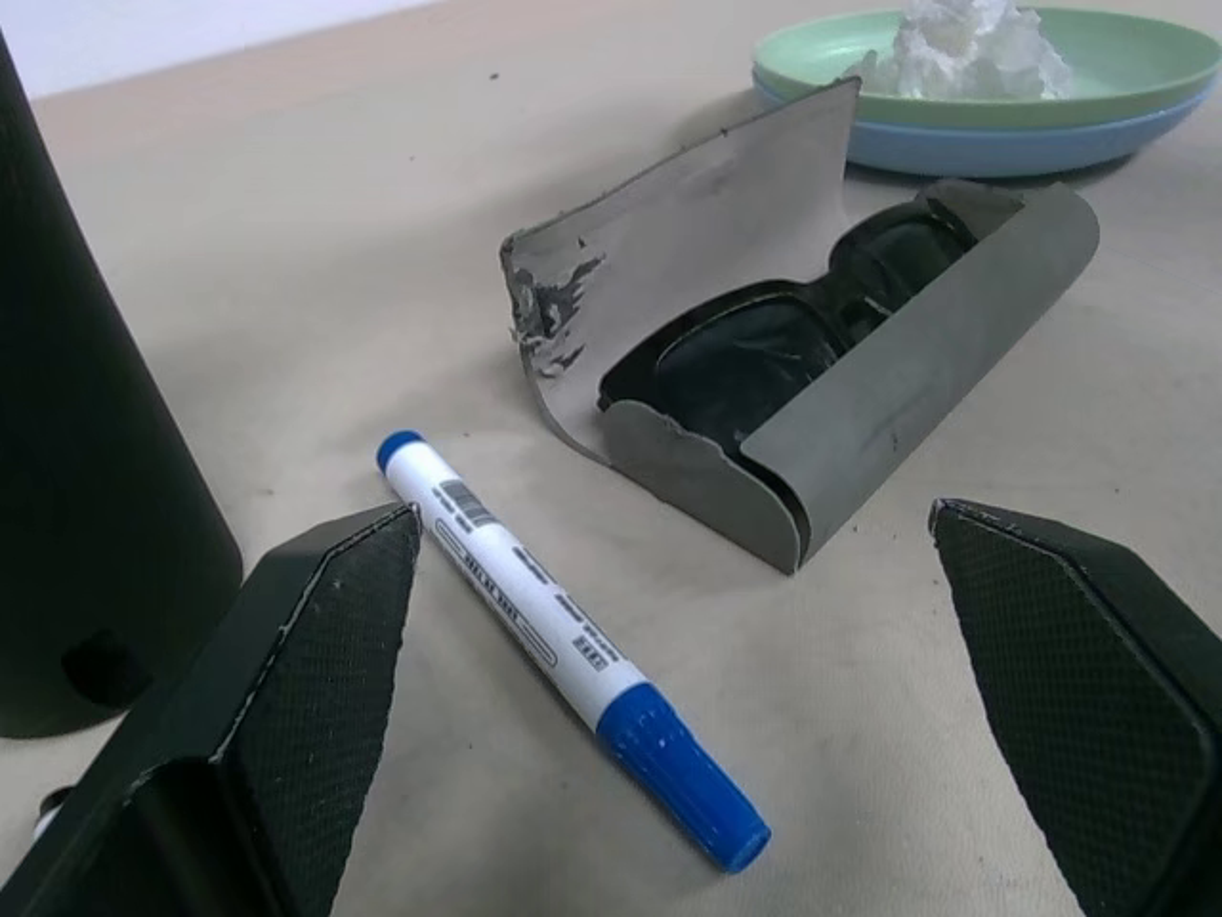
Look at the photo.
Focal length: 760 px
Any idea how wide the white marker at (608, 692) is? Answer in inches. Return JSON.
Answer:
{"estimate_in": 0.5}
Please compute the straight-line distance between the mint green plate at (1135, 65) and the white tissue at (961, 48). Answer in inches. Return JSON.
Answer:
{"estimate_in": 4.0}
Is the white marker at (608, 692) or the light blue plate at (898, 148) the nearer one? Return JSON.
Answer:
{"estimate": "white marker"}
Give me the range from the camera to the white tissue at (961, 48). Answer in inches. Return JSON.
Answer:
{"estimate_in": 11.8}
